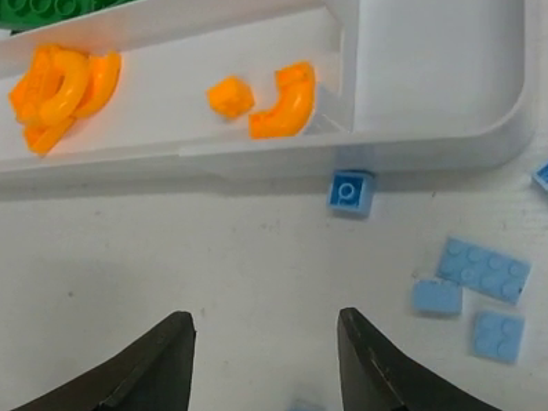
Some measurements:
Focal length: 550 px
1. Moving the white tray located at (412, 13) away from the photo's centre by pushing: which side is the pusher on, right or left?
left
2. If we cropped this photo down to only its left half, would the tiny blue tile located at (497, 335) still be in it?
no
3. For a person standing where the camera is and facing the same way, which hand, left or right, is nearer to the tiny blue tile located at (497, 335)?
right
